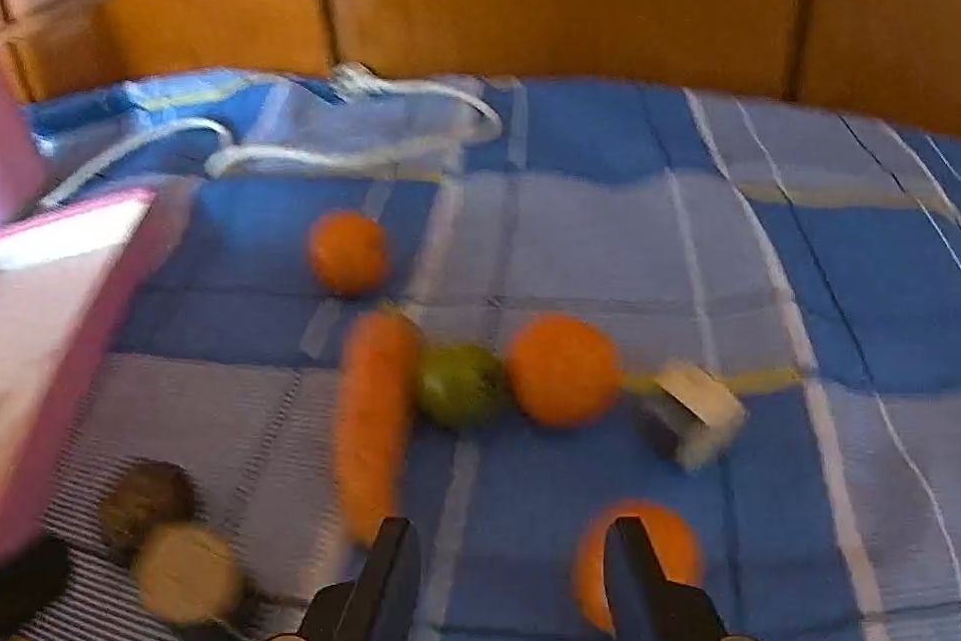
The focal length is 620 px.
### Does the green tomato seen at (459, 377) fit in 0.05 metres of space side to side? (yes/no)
yes

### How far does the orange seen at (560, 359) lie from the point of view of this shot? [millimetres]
Maybe 213 millimetres.

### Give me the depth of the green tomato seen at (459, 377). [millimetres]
213 millimetres from the camera.

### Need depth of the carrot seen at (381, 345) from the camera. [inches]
Its depth is about 8.9 inches.

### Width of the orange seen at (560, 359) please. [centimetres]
I'd say 4.0 centimetres.

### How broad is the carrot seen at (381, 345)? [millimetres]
It's about 26 millimetres across.

